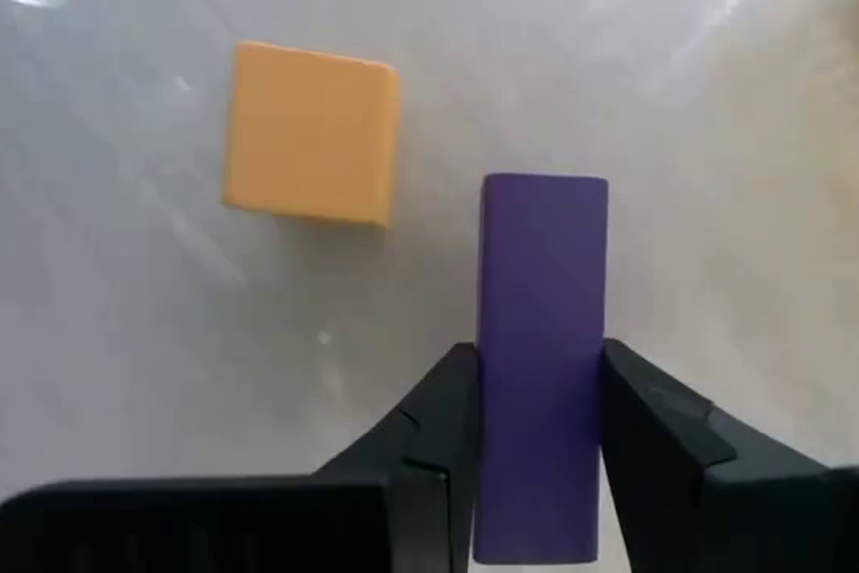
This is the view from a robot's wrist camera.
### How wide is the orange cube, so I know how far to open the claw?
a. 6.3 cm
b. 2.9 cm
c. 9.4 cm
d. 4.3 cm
b

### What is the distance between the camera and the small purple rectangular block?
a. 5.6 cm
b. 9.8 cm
b

